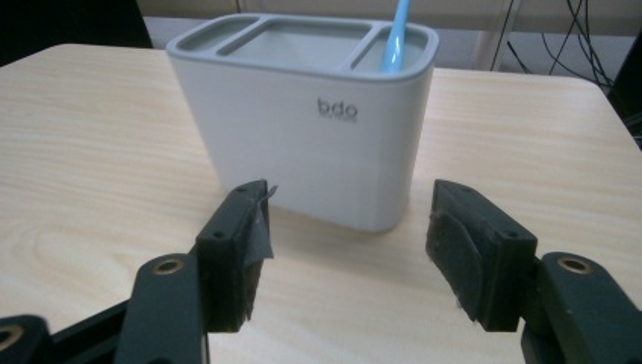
Operator: Estimate the distance from the camera to the white plastic three-compartment holder at column 303, row 129. A rough figure will do.
Robot: 18 cm
Operator: Tell me whether pixel column 70, row 193 is closer to the camera than the light blue toothbrush-like stick at column 395, row 35. (yes/no)
Robot: no
Operator: Camera-to-pixel column 146, row 87 range? A rough figure will do.
Robot: 41 cm
Operator: Give me the direct distance from the light blue toothbrush-like stick at column 395, row 35 to pixel column 560, row 156. A rough figure will do.
Robot: 19 cm
Operator: For this image, determine the depth of pixel column 58, row 34. A rough figure will do.
Robot: 122 cm
